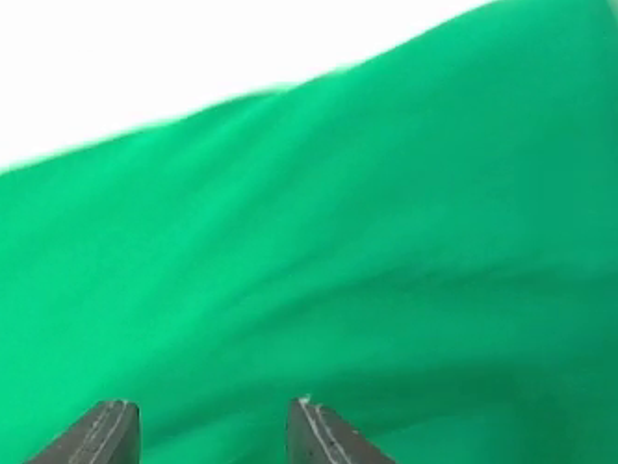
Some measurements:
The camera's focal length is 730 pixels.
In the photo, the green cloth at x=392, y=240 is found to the right of the gripper.
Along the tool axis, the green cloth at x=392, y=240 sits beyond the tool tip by 84 mm.
